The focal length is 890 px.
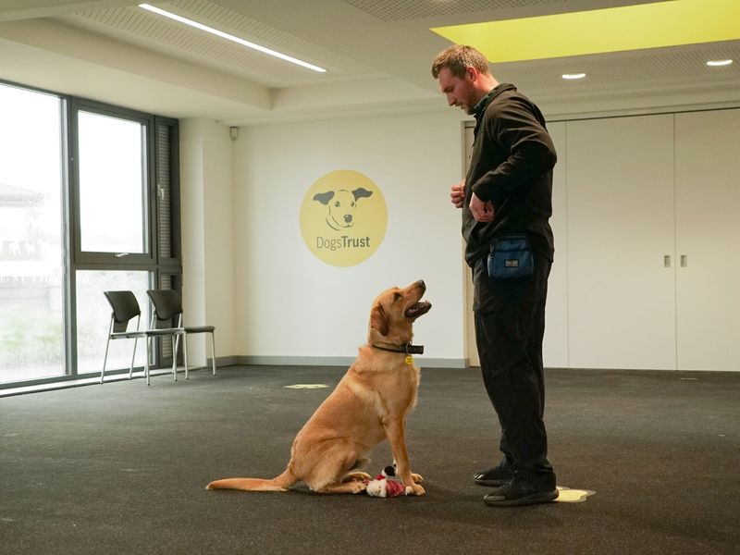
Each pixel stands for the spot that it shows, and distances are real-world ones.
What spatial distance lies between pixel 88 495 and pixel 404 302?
1.56 m

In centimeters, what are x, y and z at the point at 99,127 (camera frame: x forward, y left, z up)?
(917, 278, 154)

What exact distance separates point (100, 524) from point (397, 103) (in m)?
6.69

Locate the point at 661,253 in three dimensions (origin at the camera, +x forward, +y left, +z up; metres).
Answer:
(8.92, -2.91, 0.24)

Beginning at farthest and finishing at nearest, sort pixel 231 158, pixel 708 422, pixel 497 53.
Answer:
pixel 231 158
pixel 497 53
pixel 708 422

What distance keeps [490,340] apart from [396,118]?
6709 millimetres

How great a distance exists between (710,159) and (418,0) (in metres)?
4.35

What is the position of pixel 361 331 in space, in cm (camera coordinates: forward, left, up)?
(988, 10, -60)

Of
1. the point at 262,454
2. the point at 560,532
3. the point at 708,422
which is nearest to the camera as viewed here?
the point at 560,532

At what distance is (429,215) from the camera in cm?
961

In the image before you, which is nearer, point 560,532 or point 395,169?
point 560,532

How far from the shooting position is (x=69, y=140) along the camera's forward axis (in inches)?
341

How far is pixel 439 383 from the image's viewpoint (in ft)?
26.3

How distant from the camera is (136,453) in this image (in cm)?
473

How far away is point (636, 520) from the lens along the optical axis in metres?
3.13

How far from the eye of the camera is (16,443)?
5.12m

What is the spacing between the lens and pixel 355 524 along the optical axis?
314cm

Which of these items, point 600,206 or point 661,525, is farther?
point 600,206

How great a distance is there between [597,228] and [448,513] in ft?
20.9

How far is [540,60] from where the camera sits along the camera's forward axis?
24.2 feet

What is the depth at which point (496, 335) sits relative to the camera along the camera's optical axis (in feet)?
11.0

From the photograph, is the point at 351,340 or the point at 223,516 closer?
the point at 223,516

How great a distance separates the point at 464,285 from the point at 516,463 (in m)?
6.21
